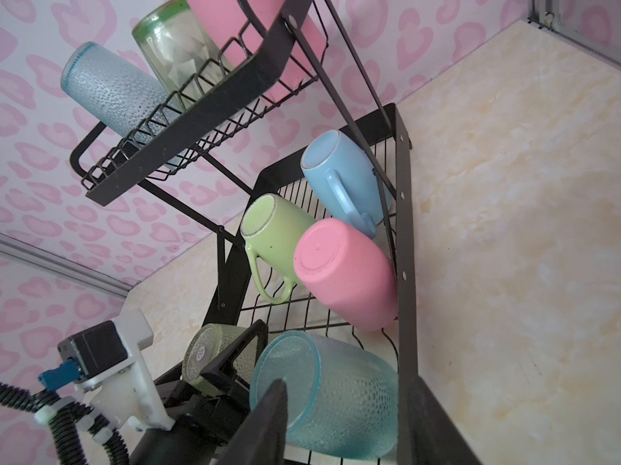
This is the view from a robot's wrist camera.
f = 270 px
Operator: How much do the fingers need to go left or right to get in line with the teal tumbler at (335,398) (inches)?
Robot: 0.2 inches left
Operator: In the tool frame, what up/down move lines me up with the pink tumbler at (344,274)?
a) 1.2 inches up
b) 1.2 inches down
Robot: b)
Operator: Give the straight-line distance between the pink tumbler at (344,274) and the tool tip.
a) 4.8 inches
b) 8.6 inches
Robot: a)
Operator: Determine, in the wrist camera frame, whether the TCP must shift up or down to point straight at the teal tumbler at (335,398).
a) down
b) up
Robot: a)
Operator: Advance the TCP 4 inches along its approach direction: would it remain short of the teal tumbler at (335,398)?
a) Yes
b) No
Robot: b)
